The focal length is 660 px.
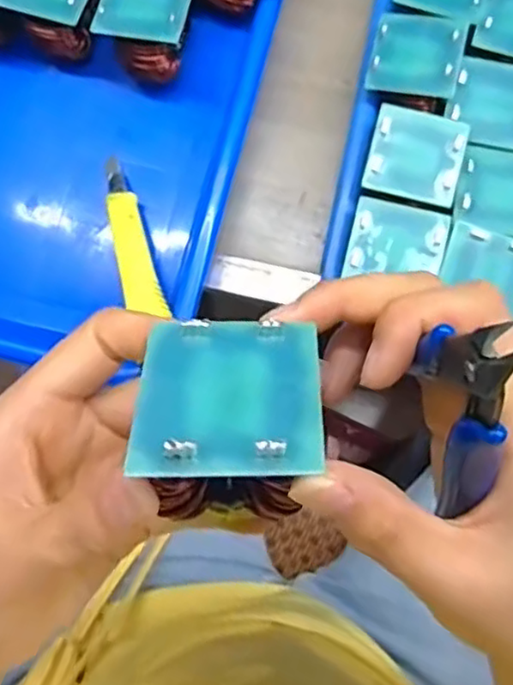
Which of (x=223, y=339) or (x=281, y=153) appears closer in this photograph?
(x=223, y=339)

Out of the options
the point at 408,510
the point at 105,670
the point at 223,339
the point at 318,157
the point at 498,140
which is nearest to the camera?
the point at 408,510

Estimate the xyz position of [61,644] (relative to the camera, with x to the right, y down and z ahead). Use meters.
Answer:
(-0.120, 0.188, 0.445)

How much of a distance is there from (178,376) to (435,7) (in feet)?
0.885

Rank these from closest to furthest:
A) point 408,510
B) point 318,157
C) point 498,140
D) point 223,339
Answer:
1. point 408,510
2. point 223,339
3. point 498,140
4. point 318,157

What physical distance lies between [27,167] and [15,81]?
0.055m

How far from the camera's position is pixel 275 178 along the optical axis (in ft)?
1.239

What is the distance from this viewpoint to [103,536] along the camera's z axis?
0.173m

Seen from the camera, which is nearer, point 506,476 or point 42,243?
point 506,476

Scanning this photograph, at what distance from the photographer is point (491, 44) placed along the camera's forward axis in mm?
325

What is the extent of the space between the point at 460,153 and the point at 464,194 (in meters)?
0.022

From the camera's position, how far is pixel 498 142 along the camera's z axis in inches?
12.48

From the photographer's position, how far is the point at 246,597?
459 millimetres

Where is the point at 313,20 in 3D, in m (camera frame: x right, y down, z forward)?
(0.036, -0.202, 0.397)

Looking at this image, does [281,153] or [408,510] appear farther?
[281,153]

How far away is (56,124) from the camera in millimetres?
398

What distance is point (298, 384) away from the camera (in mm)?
167

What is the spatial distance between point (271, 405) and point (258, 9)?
28.3 cm

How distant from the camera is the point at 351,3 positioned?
39.5 centimetres

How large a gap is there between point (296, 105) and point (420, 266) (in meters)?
0.139

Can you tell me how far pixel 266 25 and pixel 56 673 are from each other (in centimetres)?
40.2

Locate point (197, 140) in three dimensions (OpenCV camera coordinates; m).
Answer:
(-0.034, -0.117, 0.378)

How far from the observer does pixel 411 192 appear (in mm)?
321
